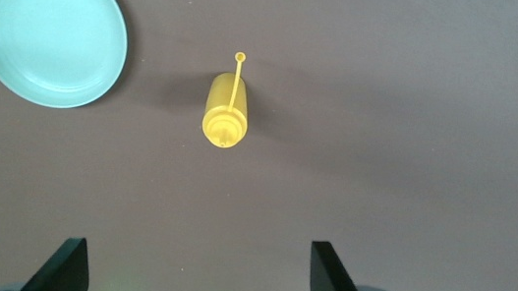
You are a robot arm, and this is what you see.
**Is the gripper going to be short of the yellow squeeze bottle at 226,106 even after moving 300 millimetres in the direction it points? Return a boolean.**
false

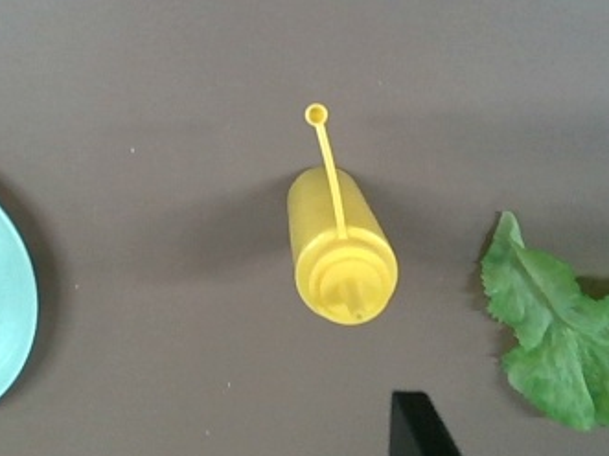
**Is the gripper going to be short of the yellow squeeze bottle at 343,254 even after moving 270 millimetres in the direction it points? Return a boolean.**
false

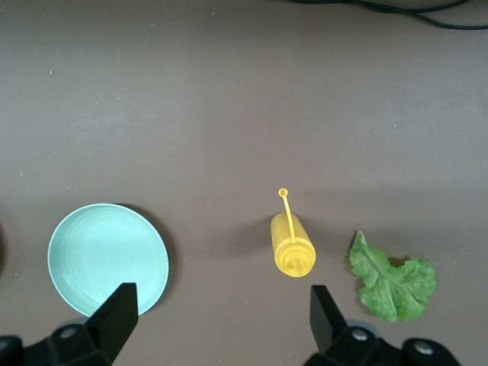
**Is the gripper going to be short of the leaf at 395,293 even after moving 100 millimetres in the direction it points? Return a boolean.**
true

